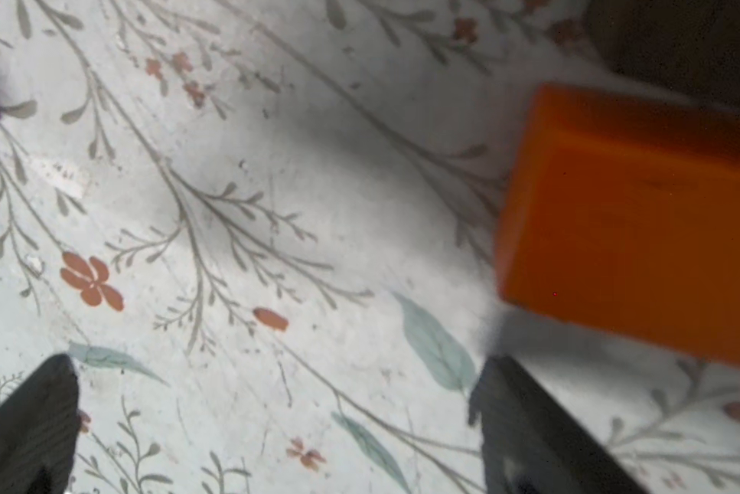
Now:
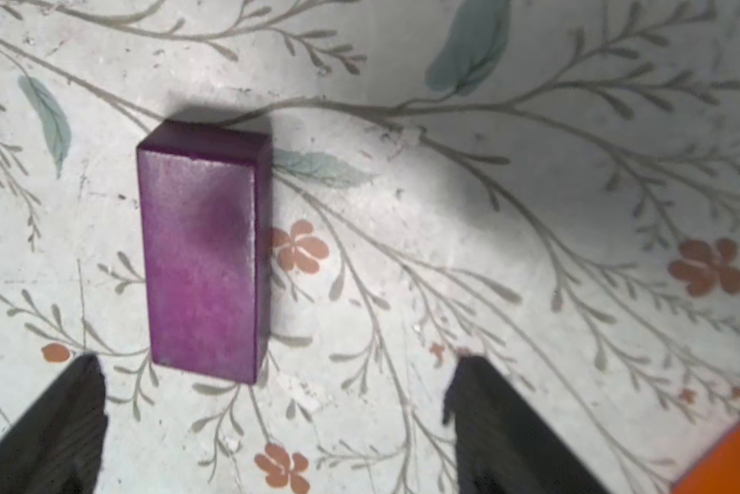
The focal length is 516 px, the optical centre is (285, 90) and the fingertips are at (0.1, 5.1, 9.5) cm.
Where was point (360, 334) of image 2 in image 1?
[73, 74]
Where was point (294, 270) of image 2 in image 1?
out of view
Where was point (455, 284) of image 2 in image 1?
out of view
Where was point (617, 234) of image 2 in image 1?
out of view
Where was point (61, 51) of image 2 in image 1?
out of view
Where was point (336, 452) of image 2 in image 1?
[124, 245]
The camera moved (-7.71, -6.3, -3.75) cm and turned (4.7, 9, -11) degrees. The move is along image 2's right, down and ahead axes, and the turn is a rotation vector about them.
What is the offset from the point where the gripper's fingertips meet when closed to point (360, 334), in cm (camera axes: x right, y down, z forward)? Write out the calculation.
In image 1: (73, 74)
Lens distortion: small
With the camera's turn undone = (73, 74) rotated by (-4.7, -9, 11) degrees = (-24, 65)
Shift in x = -24 - 360 = -384 px
Pixels from centre = -24 - 285 = -309 px
Depth = (focal length · move right - pixels from centre · move ahead) / shift = (516 · (-7.71) - (-309) · (-3.75)) / (-384) = (-3978.36 - 1158.75) / (-384) = -5137.11 / (-384) = 13.4 cm
Right of the camera ≈ 2.0 cm
Down from the camera ≈ 5.9 cm
Offset = (right, down, depth) - fingertips = (2.0, 5.9, 13.4) - (0.1, 5.1, 9.5) = (1.9, 0.8, 3.9) cm
Is that point where the fingertips would close? no
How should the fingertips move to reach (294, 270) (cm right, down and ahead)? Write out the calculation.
In image 1: out of view, so can't triangulate
Depth ≈ 13.2 cm
Right of the camera ≈ 0.2 cm
Down from the camera ≈ 4.3 cm
Offset = (right, down, depth) - fingertips = (0.2, 4.3, 13.2) - (0.1, 5.1, 9.5) = (0.1, -0.8, 3.7) cm
Is that point where the fingertips would close? no
